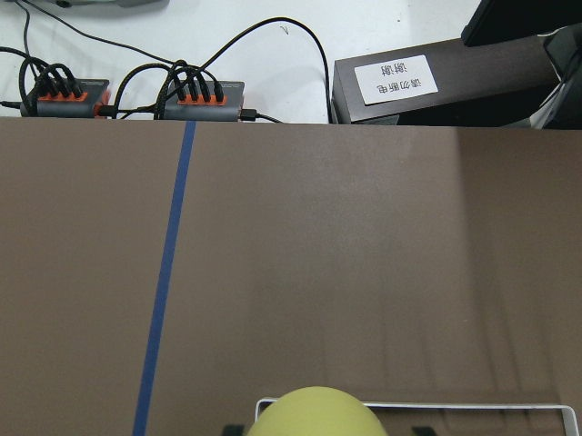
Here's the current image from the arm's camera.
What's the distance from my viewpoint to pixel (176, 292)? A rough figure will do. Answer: 35 cm
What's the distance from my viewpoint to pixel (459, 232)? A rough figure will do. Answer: 36 cm
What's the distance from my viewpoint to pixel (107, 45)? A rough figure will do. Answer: 57 cm
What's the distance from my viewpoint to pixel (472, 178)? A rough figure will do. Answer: 37 cm
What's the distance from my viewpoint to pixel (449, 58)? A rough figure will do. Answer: 46 cm
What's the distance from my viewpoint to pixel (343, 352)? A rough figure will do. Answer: 33 cm
